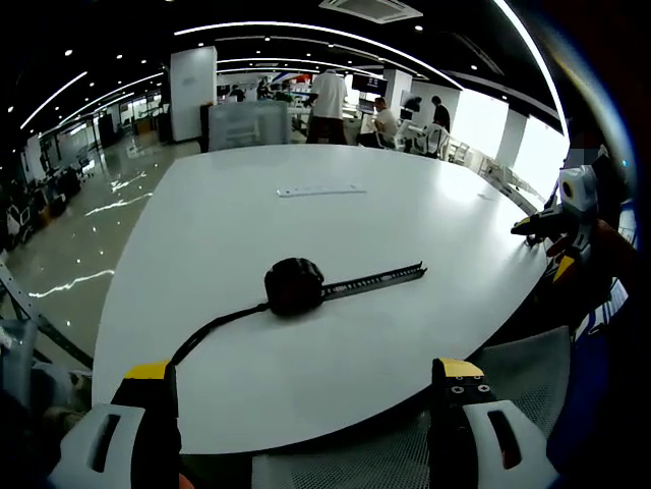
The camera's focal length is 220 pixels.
If I'm looking through this camera, how far away is the spot at column 249, row 358? Give it in inches.
Looks like 10.7 inches.
how far away is the spot at column 305, row 245 from the camera in this shot
Give it in inches.
Maybe 17.8 inches.
Range to the spot at column 234, row 408? Give it in inches.
Close to 8.5 inches.
Give me the depth of the spot at column 173, row 246. Give it in inches.
It's roughly 16.2 inches from the lens.
Looking at this photo, what's the depth of the spot at column 250, row 192? Give it in inches.
Depth: 23.7 inches.
For my depth test, please say which of the spot at column 234, row 417 and the spot at column 256, row 146 is the farther object.
The farther one is the spot at column 256, row 146.
